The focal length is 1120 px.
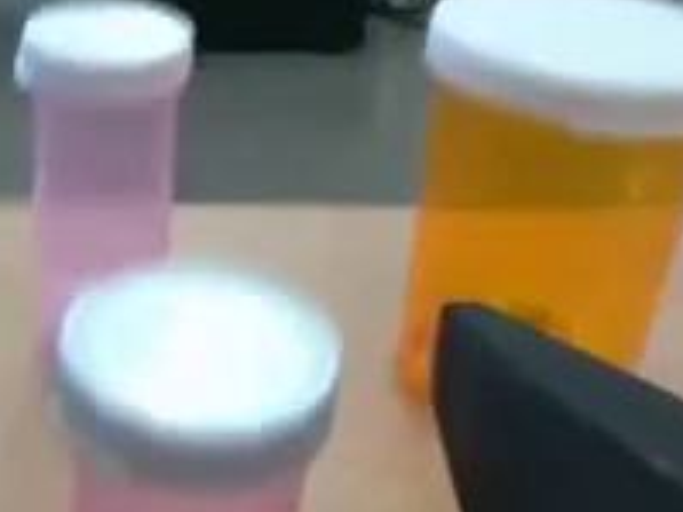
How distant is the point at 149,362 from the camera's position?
0.10 m

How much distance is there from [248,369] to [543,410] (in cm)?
2.8

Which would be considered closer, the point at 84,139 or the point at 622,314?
the point at 84,139

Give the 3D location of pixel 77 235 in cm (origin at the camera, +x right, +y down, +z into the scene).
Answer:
(-4.3, -0.3, 17.8)

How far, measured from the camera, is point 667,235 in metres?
0.18

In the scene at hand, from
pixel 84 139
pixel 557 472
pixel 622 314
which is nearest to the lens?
pixel 557 472

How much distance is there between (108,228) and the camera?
178 mm

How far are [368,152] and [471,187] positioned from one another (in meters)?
2.06

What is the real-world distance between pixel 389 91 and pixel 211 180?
59.1 cm

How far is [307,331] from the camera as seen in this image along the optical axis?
110 mm

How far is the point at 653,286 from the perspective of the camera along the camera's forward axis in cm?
19.2

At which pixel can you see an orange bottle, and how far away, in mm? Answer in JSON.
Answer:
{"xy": [568, 197], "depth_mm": 172}

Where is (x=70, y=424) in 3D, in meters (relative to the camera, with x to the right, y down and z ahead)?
(-0.025, 0.016, 0.103)

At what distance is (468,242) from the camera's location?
184 mm

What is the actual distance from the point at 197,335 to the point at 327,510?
0.08 meters

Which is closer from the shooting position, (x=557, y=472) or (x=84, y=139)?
(x=557, y=472)

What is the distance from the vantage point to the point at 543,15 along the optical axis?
182mm

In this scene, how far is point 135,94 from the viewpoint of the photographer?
0.16m
